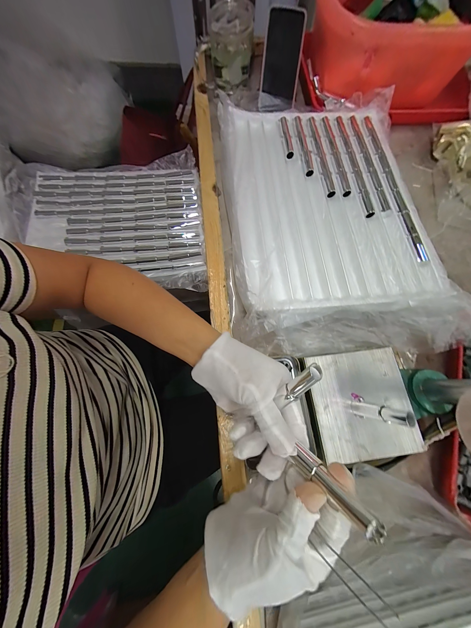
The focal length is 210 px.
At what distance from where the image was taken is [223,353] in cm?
18.8

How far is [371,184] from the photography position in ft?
1.244

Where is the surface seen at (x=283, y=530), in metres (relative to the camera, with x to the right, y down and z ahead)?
(0.033, 0.147, 0.141)

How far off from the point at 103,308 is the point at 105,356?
141 millimetres

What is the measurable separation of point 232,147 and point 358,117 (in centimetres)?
27.9

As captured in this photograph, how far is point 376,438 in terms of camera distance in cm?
24.4

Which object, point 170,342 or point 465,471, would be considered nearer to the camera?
point 170,342

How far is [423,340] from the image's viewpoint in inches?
11.69

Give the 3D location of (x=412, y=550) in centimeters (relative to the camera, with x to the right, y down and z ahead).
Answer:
(20.5, 27.5, 24.1)

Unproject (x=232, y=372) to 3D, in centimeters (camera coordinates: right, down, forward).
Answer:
(-0.2, 5.1, 18.1)

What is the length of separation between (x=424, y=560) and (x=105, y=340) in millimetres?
534

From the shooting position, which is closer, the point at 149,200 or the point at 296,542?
the point at 296,542

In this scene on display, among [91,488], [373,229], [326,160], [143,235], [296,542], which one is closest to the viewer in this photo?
[296,542]

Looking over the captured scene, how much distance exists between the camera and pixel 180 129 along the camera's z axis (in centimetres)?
69.4

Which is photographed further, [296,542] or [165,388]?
[165,388]

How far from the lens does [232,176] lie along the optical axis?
0.375 meters

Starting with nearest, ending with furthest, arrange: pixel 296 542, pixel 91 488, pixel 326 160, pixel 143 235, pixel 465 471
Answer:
pixel 296 542 < pixel 91 488 < pixel 465 471 < pixel 326 160 < pixel 143 235

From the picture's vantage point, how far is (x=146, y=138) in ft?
2.267

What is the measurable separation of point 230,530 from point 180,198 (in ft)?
2.107

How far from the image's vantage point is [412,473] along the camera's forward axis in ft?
0.913

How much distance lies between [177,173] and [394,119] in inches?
21.26

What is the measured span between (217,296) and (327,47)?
526 mm

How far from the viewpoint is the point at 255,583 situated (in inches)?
5.37
